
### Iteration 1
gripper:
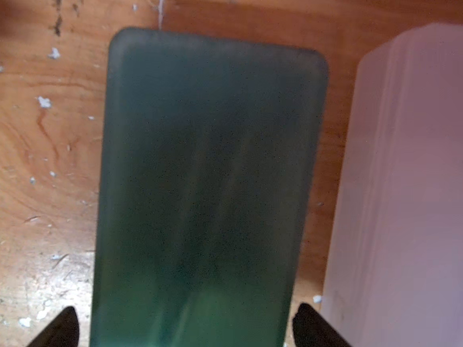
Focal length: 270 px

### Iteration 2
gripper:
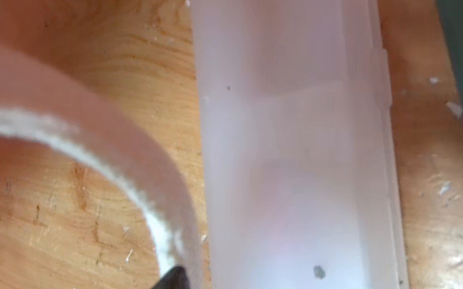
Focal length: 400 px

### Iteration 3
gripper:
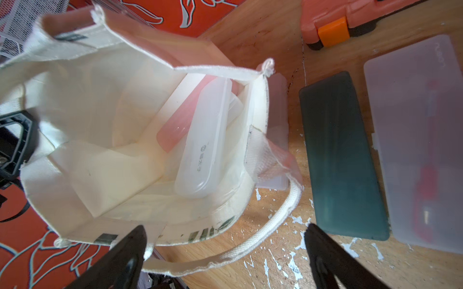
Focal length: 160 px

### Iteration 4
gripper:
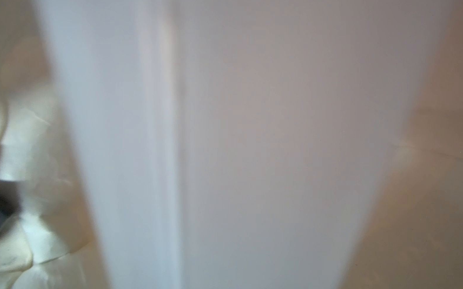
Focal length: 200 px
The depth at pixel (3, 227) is 10.3 centimeters.
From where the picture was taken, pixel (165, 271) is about 8.9 centimeters away.
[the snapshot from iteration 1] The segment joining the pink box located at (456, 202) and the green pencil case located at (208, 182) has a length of 10.5 centimeters.
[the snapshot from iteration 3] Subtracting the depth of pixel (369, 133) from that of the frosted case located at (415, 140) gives -3.3 centimeters.
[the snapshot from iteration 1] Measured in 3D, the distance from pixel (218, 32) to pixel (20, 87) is 8.0 centimeters.
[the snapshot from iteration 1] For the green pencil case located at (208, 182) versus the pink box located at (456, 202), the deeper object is the pink box.
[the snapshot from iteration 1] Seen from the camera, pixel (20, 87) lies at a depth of 9.2 centimeters.
